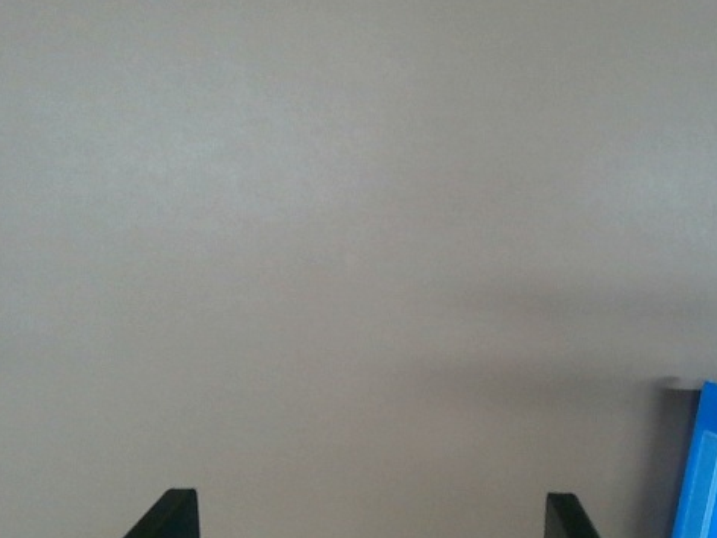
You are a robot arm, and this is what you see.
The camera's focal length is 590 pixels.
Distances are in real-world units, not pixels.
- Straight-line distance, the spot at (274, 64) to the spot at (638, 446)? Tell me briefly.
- It comes to 0.561 metres.
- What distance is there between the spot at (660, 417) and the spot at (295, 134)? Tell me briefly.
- The distance is about 0.495 metres.
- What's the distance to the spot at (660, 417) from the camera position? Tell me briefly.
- It's roughly 0.611 metres from the lens.
